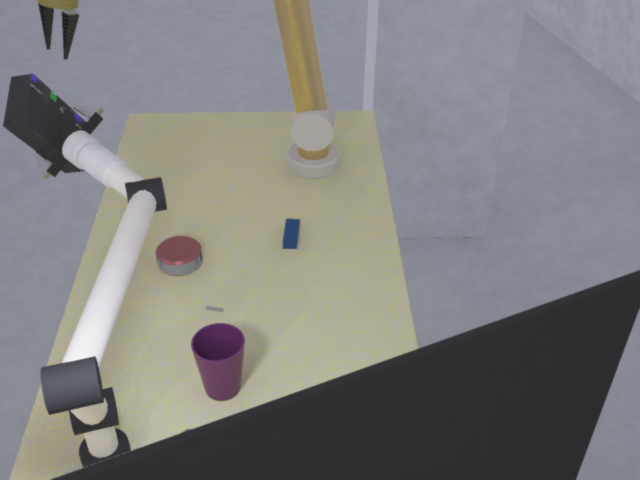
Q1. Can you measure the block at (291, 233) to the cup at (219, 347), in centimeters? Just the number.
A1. 36

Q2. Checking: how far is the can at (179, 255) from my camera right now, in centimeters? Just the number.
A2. 139

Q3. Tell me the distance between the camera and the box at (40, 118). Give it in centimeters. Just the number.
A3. 122

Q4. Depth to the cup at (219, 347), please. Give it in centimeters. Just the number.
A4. 118

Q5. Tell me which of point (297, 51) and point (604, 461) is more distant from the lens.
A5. point (604, 461)

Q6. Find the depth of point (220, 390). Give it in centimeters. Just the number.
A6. 115

